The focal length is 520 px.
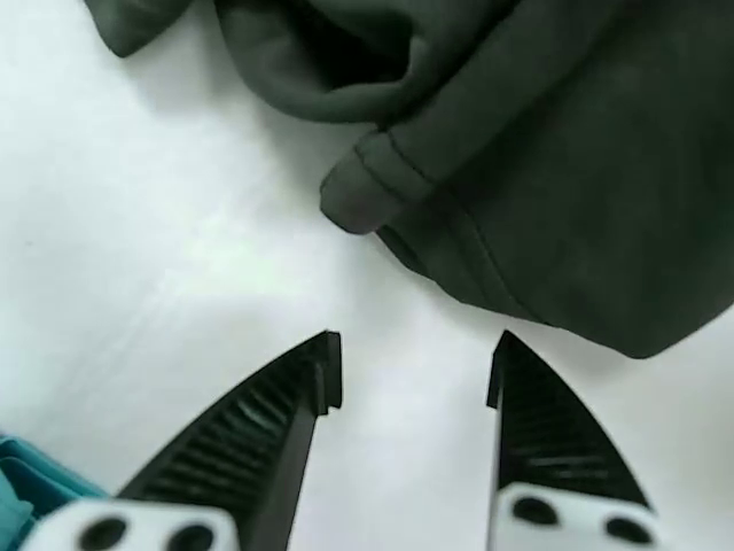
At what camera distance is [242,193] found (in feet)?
0.506

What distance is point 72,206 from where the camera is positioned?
157 mm

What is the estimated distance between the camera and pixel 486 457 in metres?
0.182

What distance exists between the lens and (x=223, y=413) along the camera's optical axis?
0.326 ft

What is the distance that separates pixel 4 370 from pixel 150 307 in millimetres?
59

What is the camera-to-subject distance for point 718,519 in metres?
0.187

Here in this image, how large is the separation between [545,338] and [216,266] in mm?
107

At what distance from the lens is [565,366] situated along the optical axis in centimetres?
17.0

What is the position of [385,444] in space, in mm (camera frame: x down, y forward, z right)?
(59, 182, 7)

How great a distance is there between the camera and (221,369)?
0.174m

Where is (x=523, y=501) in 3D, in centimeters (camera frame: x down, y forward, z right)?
(3.3, 7.8, 2.3)

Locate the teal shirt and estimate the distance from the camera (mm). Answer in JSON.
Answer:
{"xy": [17, 488], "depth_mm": 172}

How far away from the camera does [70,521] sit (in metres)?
0.071

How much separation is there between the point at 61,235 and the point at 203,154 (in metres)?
0.053

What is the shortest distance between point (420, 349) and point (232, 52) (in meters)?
0.102

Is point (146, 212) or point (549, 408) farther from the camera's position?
point (146, 212)

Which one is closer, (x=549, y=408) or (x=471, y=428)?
(x=549, y=408)

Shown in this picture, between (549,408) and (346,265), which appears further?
(346,265)
